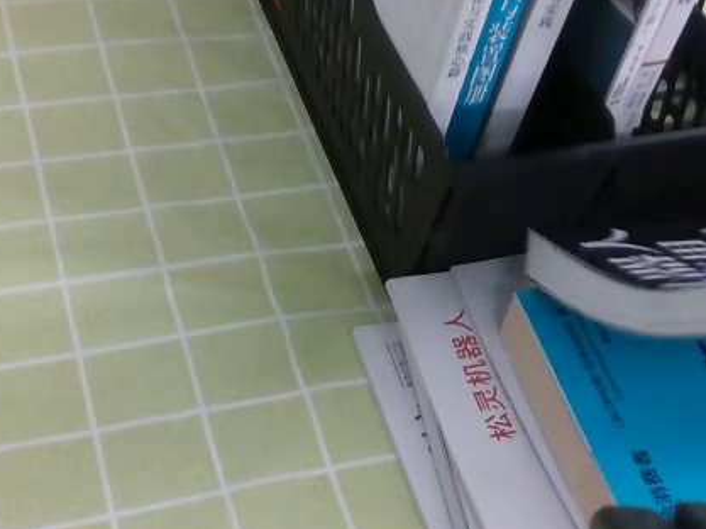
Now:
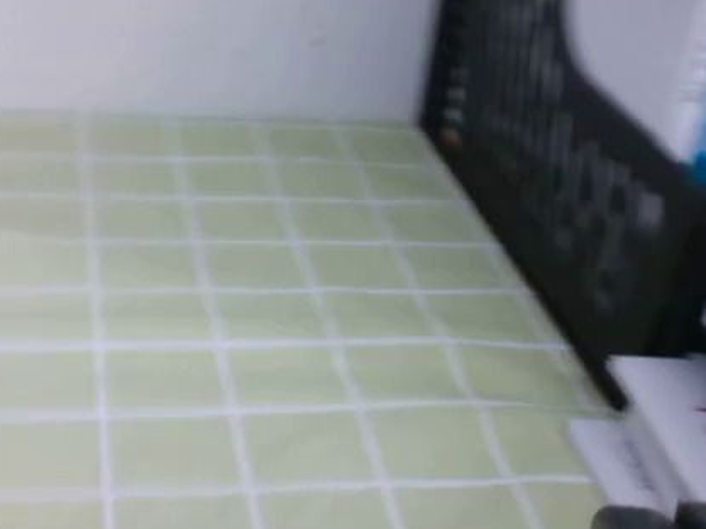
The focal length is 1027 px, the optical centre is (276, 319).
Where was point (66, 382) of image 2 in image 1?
out of view
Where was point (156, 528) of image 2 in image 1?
[21, 478]
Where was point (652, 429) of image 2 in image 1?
[410, 345]
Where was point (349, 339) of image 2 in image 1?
[178, 262]
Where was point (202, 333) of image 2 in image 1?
[48, 271]
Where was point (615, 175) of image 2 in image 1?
[393, 114]
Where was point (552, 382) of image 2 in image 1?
[348, 285]
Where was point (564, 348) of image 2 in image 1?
[360, 245]
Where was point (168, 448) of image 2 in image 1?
[26, 399]
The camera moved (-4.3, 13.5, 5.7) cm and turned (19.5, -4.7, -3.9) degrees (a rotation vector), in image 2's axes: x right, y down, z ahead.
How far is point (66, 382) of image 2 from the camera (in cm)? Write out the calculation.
Match in image 1: out of view, so can't triangulate
Estimated depth: about 39.6 cm
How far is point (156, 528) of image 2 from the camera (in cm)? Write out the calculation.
Match in image 1: (21, 478)
Lens distortion: small
With the camera's turn undone = (21, 478) rotated by (-19.5, 4.7, 3.9) degrees = (61, 847)
Disparity in y = 847 - 528 = 319 px
Pixels from centre = 847 - 319 = 528 px
Depth = (focal length * move down - pixels from centre * move ahead) / disparity = (1027 * 13.5 - 528 * 5.7) / 319 = (13864.5 - 3009.6) / 319 = 10854.9 / 319 = 34.0 cm
